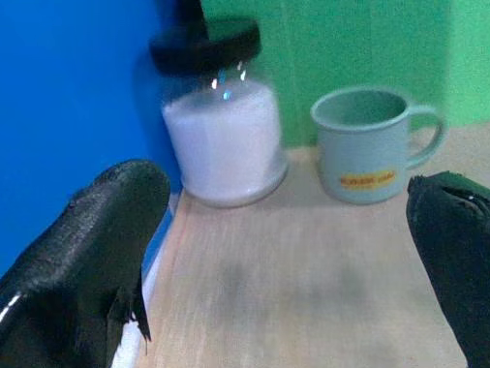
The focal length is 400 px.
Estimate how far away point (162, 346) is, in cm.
28.1
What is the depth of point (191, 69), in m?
0.31
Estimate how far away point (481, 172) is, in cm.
36.5
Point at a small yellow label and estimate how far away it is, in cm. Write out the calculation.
Location: (369, 181)
Opposite edges: (341, 183), (394, 178)
Span in the image = sqrt((394 - 341)^2 + (183 - 178)^2) = 53 px
Physical span ≈ 4.5 cm
Distance = focal length * physical span / span in the image = 400 * 4.5 / 53 = 34.0 cm
